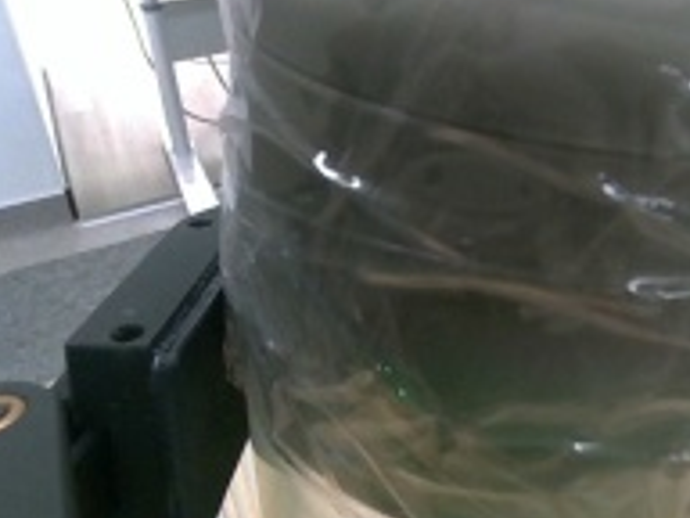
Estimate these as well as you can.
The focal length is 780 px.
Query: How far off is the spot at (199, 84) from whoever took this picture? No need to be exact. Reply in plain English.
Result: The camera is separated from the spot at (199, 84) by 1.9 m.
Query: I'd like the distance from the camera to the spot at (12, 239). No need to be exact. Reply in plain English.
Result: The camera sees the spot at (12, 239) at a depth of 1.6 m.
Query: What depth does the camera see the spot at (52, 152) at? No need to be exact. Reply in plain English.
Result: The camera is separated from the spot at (52, 152) by 1.7 m.
